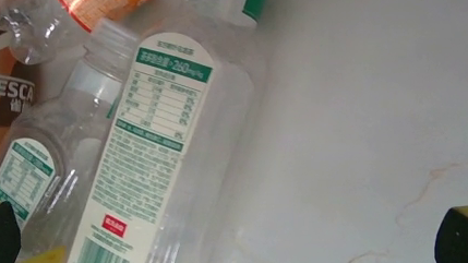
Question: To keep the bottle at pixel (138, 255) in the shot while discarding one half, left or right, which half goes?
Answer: Right

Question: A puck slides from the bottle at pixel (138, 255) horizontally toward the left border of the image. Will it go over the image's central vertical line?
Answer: No

